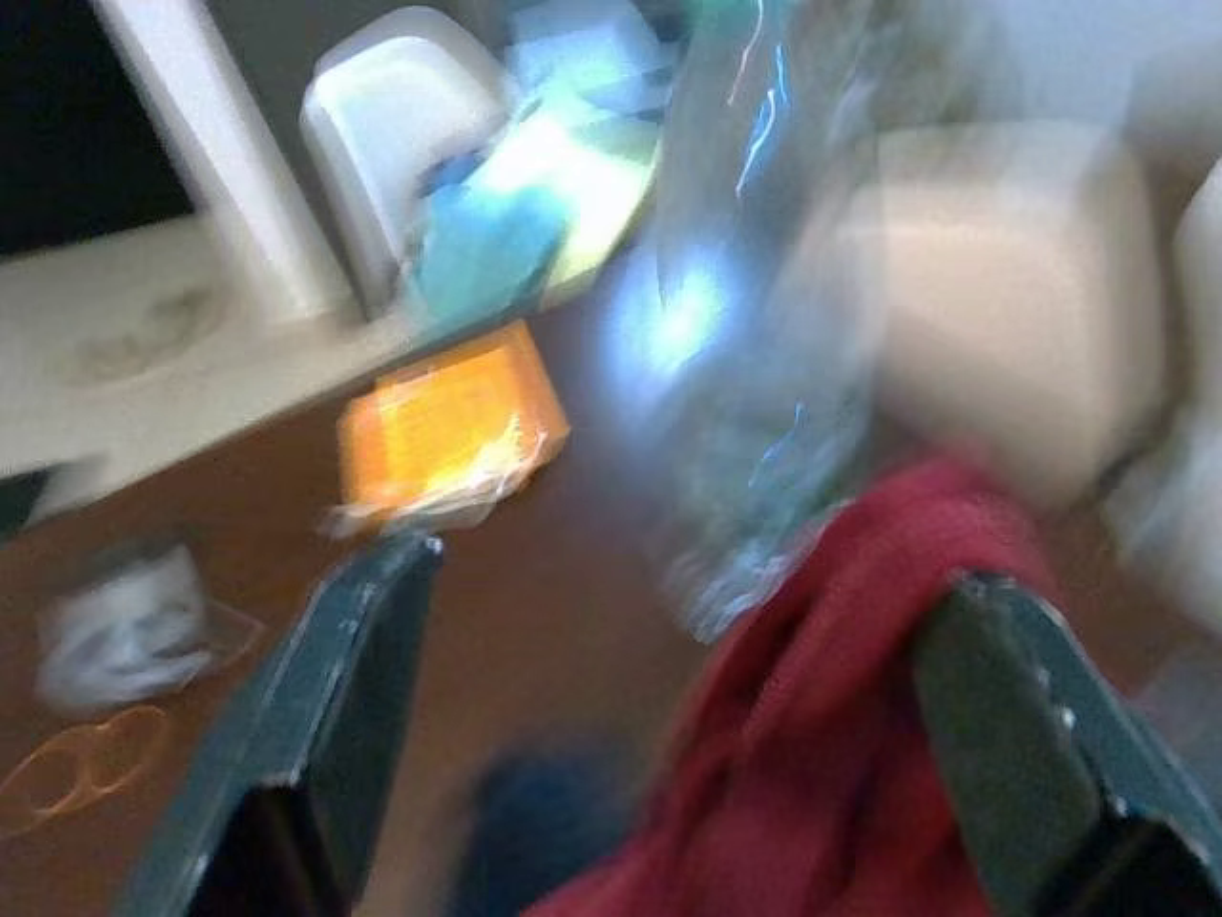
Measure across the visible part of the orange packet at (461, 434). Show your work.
Physical size: about 15.8 cm
Opposite edges: (340, 484), (555, 396)
Size in pixels = sqrt((555 - 340)^2 + (484 - 396)^2) = 232 px
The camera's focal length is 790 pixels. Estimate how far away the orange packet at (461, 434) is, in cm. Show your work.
Distance from the camera = focal length * physical size / size in pixels = 790 * 15.8 / 232 = 53.8 cm
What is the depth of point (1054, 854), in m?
0.072
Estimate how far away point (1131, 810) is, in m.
0.065
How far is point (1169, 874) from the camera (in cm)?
6.6
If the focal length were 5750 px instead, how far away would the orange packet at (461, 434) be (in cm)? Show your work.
Distance from the camera = focal length * physical size / size in pixels = 5750 * 15.8 / 232 = 391.6 cm
